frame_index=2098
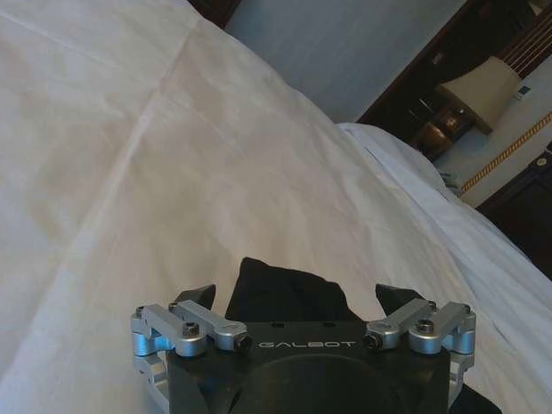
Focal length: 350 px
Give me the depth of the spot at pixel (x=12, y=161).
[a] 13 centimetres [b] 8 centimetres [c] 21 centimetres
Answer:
c
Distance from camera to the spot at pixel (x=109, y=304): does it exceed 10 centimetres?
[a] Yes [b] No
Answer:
a
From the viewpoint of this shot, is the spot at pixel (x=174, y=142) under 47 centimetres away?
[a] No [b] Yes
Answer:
b
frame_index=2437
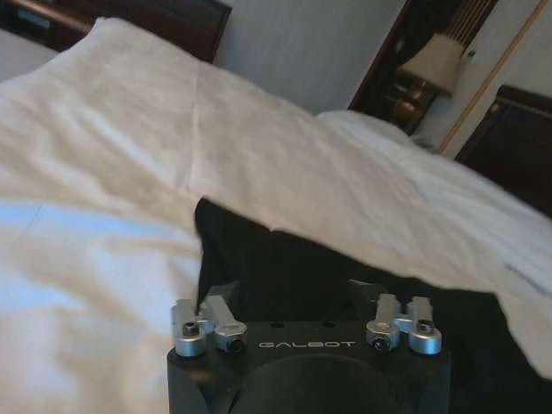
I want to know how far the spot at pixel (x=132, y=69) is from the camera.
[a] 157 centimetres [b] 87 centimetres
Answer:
b
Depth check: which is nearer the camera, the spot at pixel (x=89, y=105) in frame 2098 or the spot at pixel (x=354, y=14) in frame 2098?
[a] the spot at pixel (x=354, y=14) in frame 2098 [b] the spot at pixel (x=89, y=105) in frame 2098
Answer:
b
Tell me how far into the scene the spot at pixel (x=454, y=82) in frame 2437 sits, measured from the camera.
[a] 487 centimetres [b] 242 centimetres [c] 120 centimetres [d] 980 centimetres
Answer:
b
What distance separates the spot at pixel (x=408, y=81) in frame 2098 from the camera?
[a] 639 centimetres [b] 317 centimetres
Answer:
b
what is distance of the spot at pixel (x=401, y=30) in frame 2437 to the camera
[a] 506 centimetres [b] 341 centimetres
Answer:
b
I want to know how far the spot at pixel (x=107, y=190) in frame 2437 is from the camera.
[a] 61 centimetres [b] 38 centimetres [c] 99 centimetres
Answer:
b
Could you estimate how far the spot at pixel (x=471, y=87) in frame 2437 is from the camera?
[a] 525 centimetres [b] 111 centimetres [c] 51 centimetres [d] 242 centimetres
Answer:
d
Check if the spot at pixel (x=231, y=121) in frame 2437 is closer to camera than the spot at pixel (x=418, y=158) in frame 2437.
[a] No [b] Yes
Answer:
b
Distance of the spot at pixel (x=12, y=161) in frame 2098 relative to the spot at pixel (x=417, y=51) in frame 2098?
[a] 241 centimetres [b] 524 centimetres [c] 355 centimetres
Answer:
c
